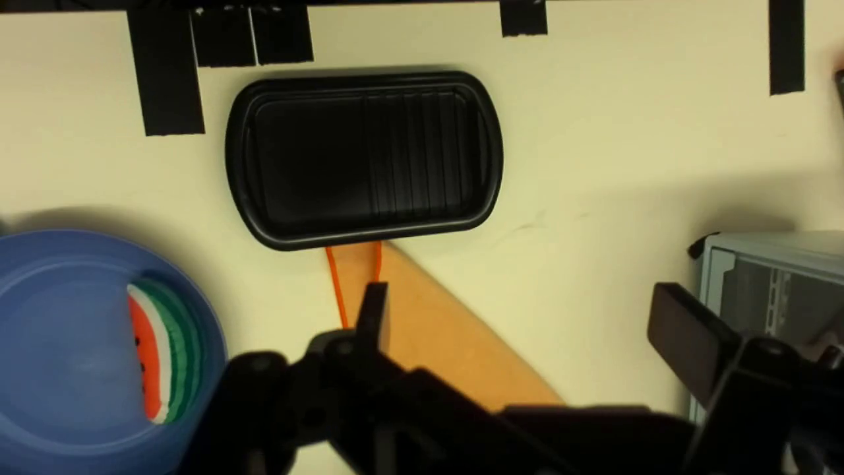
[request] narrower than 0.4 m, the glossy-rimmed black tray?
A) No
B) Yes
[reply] B) Yes
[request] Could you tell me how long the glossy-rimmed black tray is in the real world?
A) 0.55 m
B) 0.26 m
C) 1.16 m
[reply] B) 0.26 m
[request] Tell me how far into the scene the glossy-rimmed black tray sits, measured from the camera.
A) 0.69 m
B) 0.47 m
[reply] B) 0.47 m
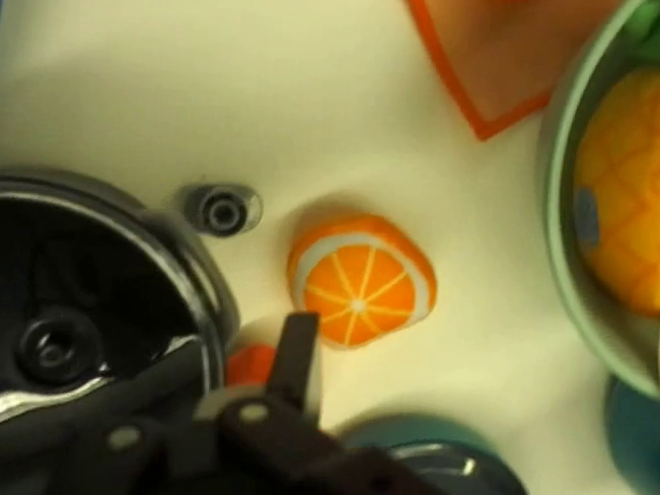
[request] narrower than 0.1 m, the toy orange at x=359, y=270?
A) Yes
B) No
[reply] A) Yes
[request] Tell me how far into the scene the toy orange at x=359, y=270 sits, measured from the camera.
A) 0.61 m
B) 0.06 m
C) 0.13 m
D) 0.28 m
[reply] D) 0.28 m
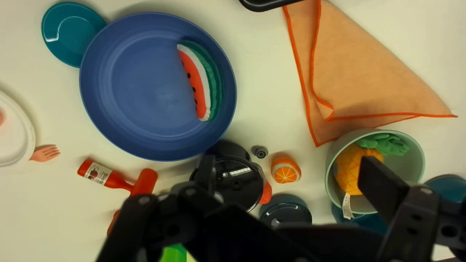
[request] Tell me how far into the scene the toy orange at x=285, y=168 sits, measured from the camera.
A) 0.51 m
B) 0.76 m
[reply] A) 0.51 m
